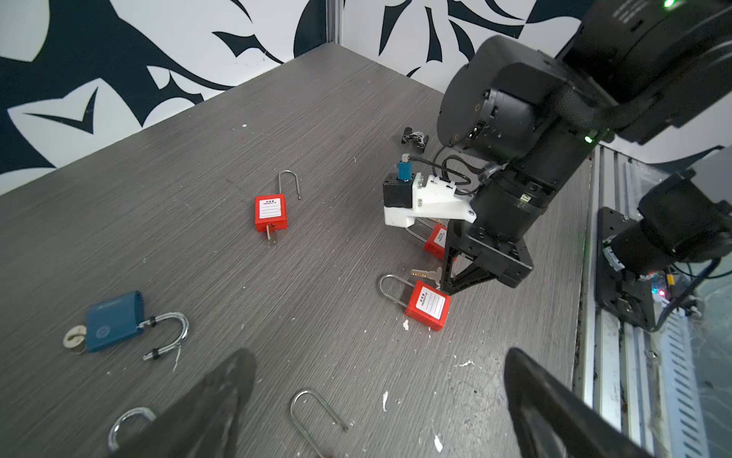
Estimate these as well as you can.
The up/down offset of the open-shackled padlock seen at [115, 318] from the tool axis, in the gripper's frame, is 11cm down.
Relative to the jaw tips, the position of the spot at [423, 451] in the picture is lower.
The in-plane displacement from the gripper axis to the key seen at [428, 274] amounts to 8cm right and 13cm down.
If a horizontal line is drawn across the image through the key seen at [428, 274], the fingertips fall below it.
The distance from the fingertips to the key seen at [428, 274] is 27cm.
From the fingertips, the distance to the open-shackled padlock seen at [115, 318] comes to 31cm.
